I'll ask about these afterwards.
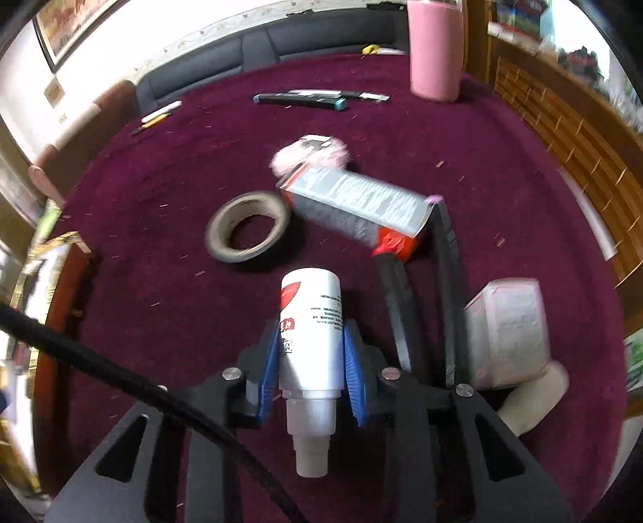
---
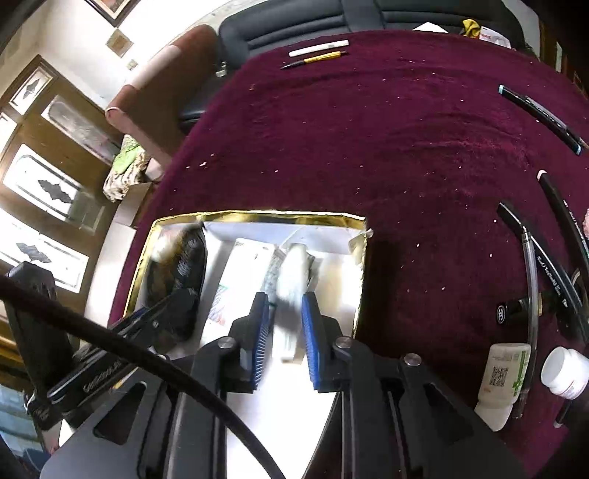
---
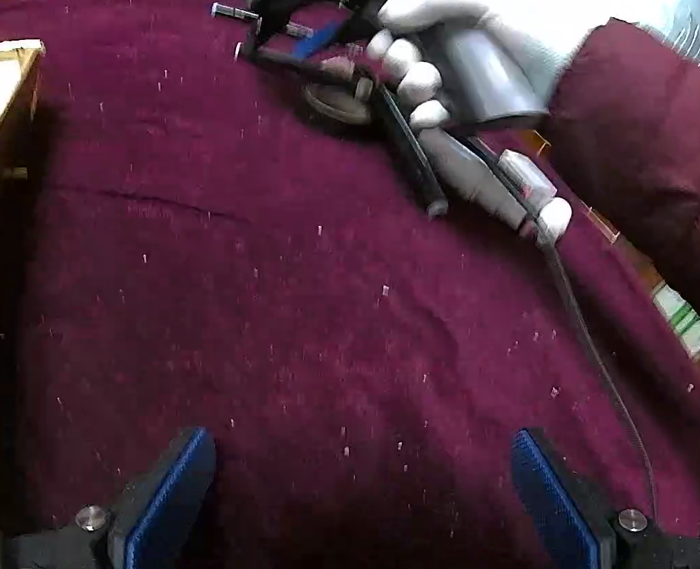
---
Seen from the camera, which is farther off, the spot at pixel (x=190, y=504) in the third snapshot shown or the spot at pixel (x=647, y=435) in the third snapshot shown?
the spot at pixel (x=647, y=435) in the third snapshot shown
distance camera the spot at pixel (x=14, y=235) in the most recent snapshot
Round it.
5 inches
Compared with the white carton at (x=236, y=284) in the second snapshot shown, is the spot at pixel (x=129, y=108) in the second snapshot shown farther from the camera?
yes
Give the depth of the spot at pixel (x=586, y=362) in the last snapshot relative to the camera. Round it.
9 inches
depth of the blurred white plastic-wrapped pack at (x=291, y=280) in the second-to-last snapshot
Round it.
6 inches
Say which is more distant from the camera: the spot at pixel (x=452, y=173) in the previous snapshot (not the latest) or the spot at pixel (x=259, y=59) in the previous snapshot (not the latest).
the spot at pixel (x=259, y=59) in the previous snapshot (not the latest)
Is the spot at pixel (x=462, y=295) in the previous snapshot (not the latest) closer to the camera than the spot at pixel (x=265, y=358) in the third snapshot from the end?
no
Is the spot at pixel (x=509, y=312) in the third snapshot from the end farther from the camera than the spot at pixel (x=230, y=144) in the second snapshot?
no
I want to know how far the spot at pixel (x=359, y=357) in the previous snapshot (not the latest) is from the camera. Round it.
3 inches
